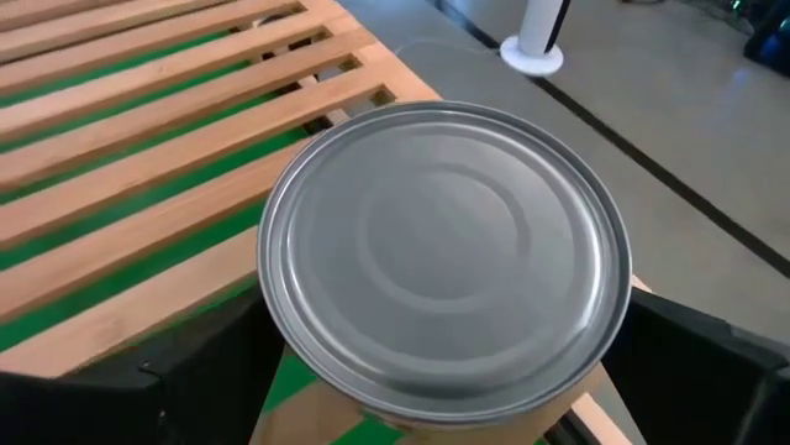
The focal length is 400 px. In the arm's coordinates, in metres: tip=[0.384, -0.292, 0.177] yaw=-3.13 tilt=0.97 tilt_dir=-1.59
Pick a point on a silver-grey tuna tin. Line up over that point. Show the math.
Silver-grey tuna tin: pixel (444, 261)
Spot straight below the gripper: (439, 292)
Offset right in the picture ~ -0.002 m
Offset up in the picture ~ -0.004 m
Picture right, in the arm's axes = (cos(yaw), sin(yaw)) = (cos(-3.13), sin(-3.13)) = (-1.000, -0.012)
Picture up, in the arm's axes = (-sin(yaw), cos(yaw)) = (0.012, -1.000)
Move = offset right * picture right + offset up * picture up = -0.002 * (-1.000, -0.012) + (-0.004) * (0.012, -1.000) = (0.002, 0.004) m
New position = tip + move = (0.384, -0.292) + (0.002, 0.004) = (0.386, -0.288) m
Distance to move = sqrt(0.002**2 + 0.004**2) = 0.004 m
Lined up before the move (within 0.02 m)? 0.004 < 0.02, so yes
